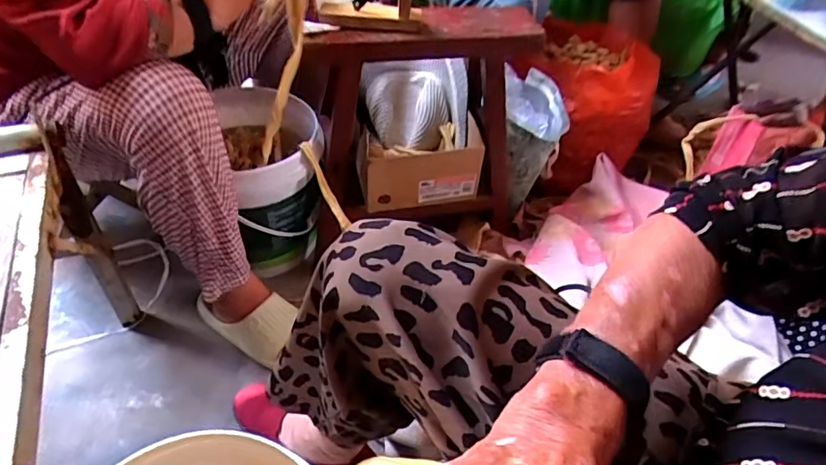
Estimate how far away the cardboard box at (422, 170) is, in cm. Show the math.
Opposite edges: (357, 173), (485, 150)
Real span ≈ 24.0 cm
Span in pixels = √((485 − 357)² + (173 − 150)²) = 130 px
Focal length ≈ 510 px
Distance from the camera = focal length × real span / span in pixels = 510 × 24.0 / 130 = 94.2 cm
